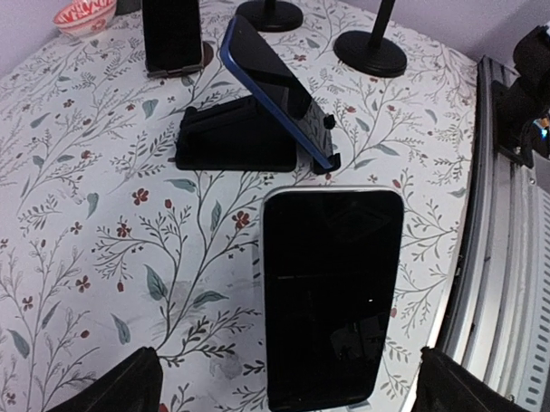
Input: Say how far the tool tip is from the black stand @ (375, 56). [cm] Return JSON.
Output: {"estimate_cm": 42.0}
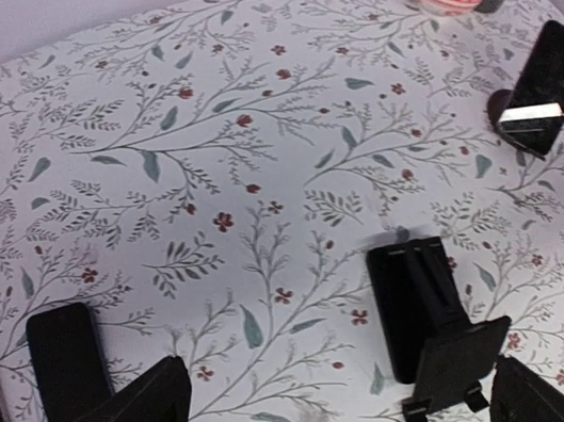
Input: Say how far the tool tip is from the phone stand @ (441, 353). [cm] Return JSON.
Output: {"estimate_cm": 13.8}
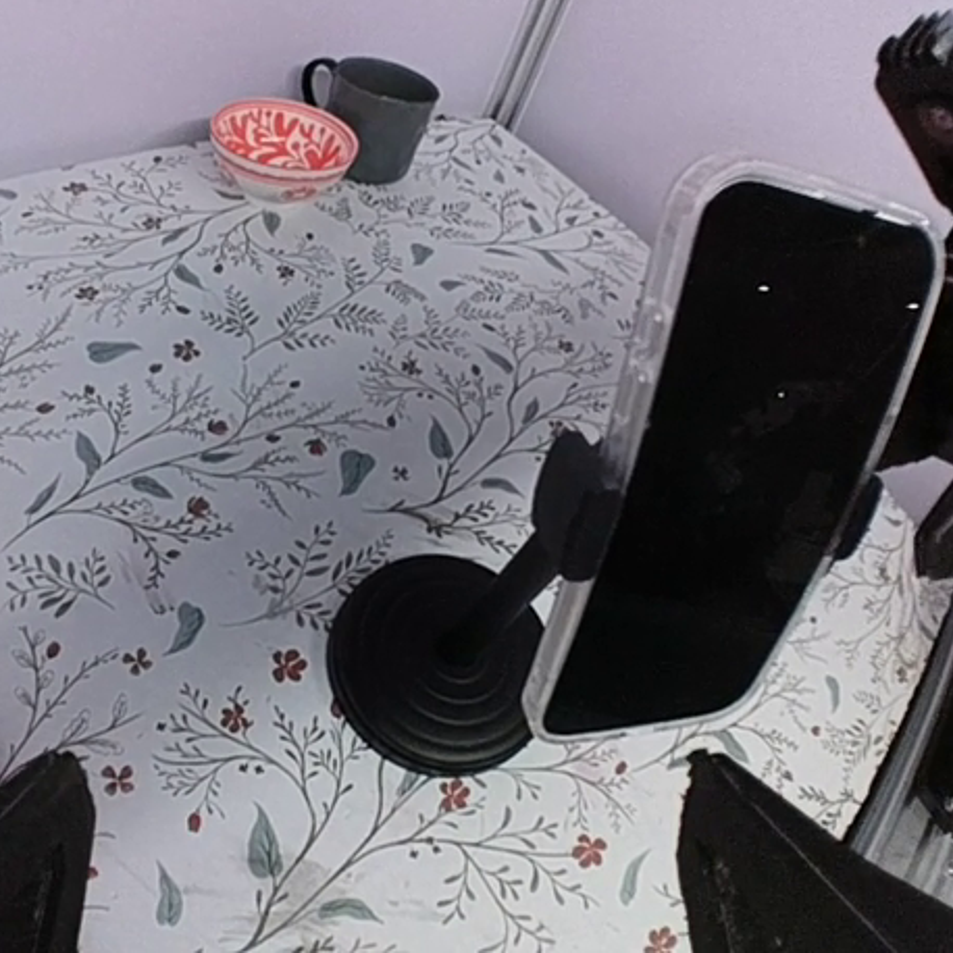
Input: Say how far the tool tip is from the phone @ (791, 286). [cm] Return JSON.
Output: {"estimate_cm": 11.6}
